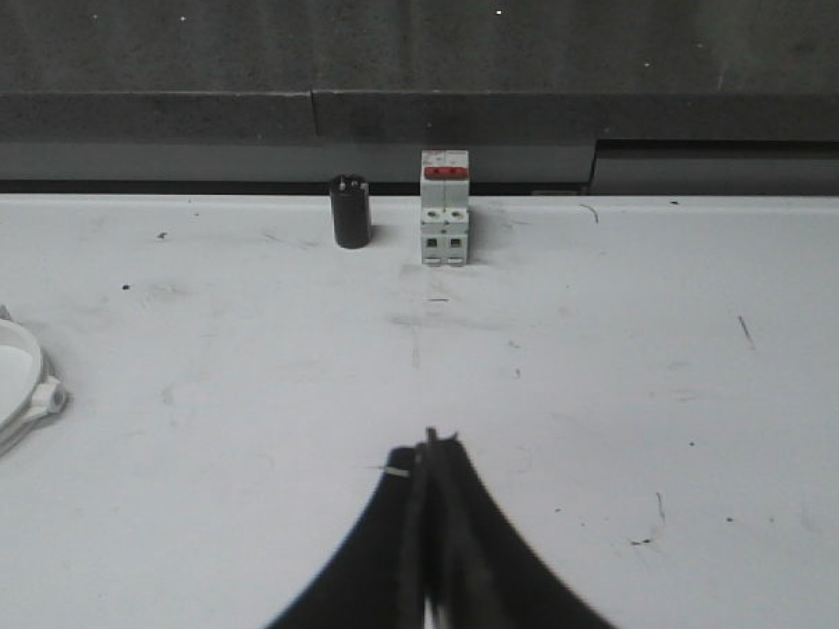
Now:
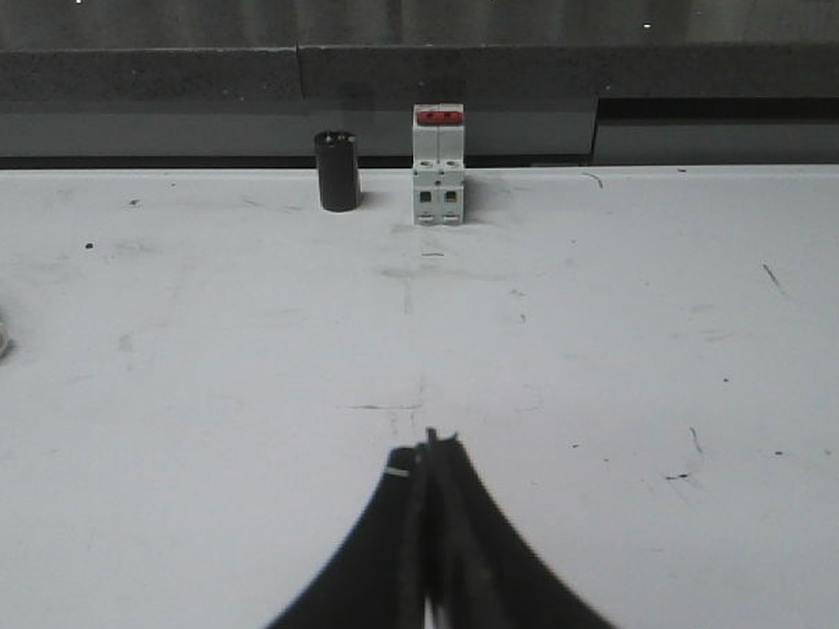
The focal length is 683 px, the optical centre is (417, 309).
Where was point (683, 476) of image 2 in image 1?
[647, 542]
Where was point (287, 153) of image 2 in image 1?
[302, 180]
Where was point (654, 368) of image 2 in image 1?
[631, 429]
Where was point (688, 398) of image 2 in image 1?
[657, 462]
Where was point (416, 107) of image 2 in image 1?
[424, 157]
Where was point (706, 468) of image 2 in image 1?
[666, 534]
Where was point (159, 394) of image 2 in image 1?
[200, 452]
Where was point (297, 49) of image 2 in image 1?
[311, 94]
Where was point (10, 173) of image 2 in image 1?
[43, 199]
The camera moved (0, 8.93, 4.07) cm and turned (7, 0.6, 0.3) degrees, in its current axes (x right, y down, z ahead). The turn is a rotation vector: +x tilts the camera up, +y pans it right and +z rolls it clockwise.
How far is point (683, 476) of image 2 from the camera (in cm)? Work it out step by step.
In image 1: (647, 542)
Lens distortion: small
With the camera's turn undone = (647, 542) rotated by (-7, -0.6, -0.3) degrees = (652, 637)
Parallax in y = 637 - 476 = 161 px
Pixels from centre = 637 - 309 = 328 px
Depth = (focal length · move down - pixels from centre · move ahead) / parallax = (683 · 8.93 - 328 · 4.07) / 161 = (6099.19 - 1334.96) / 161 = 4764.23 / 161 = 29.6 cm
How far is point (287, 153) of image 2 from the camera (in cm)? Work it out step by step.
In image 1: (302, 180)
Lens distortion: small
With the camera's turn undone = (302, 180) rotated by (-7, -0.6, -0.3) degrees = (296, 265)
Parallax in y = 265 - 153 = 112 px
Pixels from centre = 265 - 309 = -44 px
Depth = (focal length · move down - pixels from centre · move ahead) / parallax = (683 · 8.93 - (-44) · 4.07) / 112 = (6099.19 - (-179.08)) / 112 = 6278.27 / 112 = 56.1 cm
